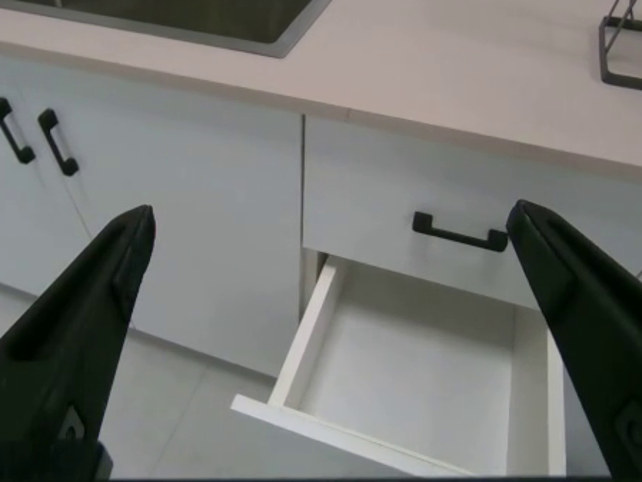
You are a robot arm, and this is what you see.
what is distance of point x=506, y=388 to the camera
=> 28 in
Which is further into the scene, the open white drawer at x=419, y=371 or point x=13, y=422?
=> the open white drawer at x=419, y=371
Which one is closer to the lens, point x=332, y=444 or point x=554, y=30, in this image?
=> point x=332, y=444
If I drew a straight line from point x=295, y=145 to the open white drawer at x=419, y=371, how long would it be?
=> 16 in
Give the 3D distance separating point x=506, y=388 and point x=332, y=444.
=> 14 in
What's the depth of point x=579, y=309 in this frame?
=> 4 in
Could you estimate how far point x=295, y=145 is from the camera?
=> 20 in
